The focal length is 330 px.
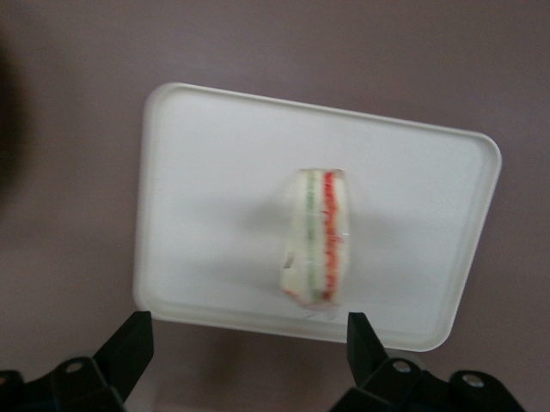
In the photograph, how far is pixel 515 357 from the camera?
1.363 ft

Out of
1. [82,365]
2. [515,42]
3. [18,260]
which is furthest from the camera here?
[18,260]

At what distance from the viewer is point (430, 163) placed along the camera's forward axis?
0.360 m

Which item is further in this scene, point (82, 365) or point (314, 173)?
point (314, 173)

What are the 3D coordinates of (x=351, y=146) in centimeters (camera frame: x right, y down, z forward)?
(7.9, -6.9, 35.6)

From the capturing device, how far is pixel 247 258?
38.3cm

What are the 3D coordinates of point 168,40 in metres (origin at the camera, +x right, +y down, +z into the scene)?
(-0.110, -0.171, 0.334)

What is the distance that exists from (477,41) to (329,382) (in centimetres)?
42.2

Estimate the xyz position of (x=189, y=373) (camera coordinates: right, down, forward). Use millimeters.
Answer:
(-111, 206, 418)

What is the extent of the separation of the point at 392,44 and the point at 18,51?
1.234 feet

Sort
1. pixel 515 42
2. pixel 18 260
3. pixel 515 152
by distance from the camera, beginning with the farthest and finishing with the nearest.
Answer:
1. pixel 18 260
2. pixel 515 152
3. pixel 515 42

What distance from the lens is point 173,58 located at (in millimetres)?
338

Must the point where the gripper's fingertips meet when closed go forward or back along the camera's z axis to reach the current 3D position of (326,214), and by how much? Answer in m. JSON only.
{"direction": "forward", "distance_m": 0.192}

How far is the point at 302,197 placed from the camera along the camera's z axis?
0.365 m

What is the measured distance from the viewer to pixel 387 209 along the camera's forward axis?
371 mm

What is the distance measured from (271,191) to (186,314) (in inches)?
7.09

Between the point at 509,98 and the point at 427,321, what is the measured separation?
266mm

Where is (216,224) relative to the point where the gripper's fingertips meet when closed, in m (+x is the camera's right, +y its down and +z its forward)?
(-0.056, -0.037, 0.211)

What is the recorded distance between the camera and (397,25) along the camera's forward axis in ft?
1.087

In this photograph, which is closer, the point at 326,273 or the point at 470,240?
the point at 326,273

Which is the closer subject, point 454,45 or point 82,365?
point 82,365

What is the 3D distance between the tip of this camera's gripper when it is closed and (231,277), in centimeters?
23.0

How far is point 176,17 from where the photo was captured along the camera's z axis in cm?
33.0

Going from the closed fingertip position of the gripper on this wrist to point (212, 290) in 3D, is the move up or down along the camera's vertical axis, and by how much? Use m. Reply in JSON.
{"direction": "down", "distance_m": 0.042}

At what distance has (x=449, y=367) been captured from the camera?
0.418m

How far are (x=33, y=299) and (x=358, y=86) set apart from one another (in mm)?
444

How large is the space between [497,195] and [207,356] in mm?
389
